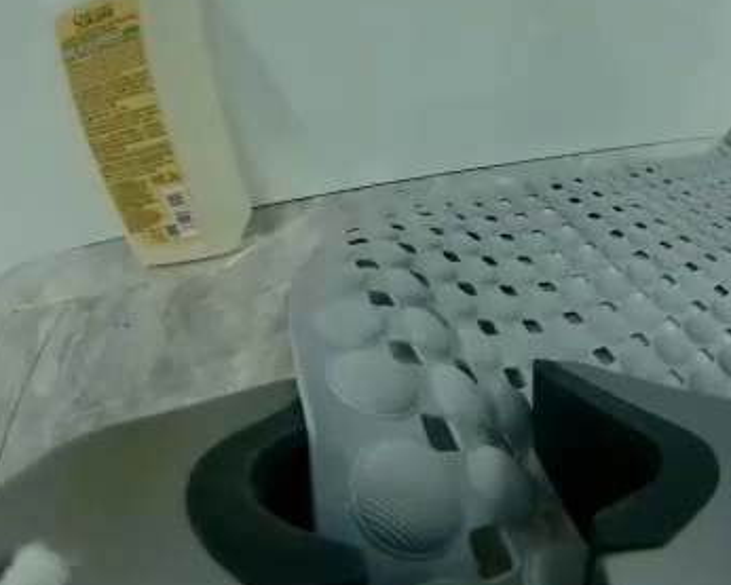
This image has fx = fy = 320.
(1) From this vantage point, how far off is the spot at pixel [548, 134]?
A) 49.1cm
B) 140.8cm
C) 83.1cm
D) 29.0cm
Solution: D
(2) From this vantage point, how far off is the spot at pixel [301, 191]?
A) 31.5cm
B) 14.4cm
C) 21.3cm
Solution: A
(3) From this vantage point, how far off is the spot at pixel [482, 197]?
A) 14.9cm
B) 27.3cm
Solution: B
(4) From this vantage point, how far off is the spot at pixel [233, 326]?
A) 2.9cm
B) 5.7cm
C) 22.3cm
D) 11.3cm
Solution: C
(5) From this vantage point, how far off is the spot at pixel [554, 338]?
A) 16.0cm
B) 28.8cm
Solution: A
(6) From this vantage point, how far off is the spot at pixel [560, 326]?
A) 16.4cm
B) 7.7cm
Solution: A
